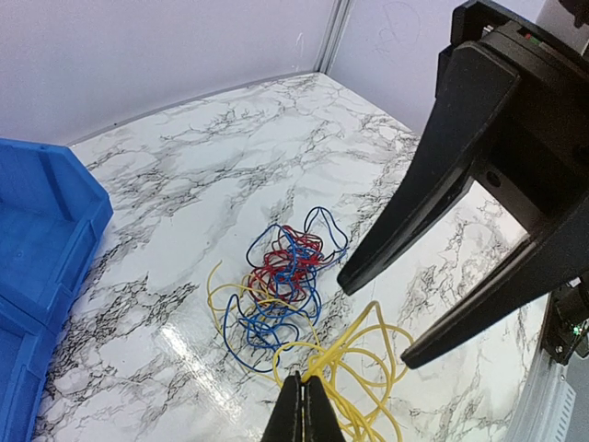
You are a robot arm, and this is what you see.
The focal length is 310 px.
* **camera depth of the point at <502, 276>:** 6.7 centimeters
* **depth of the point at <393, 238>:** 7.9 centimeters
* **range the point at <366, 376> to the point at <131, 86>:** 53.9 centimeters
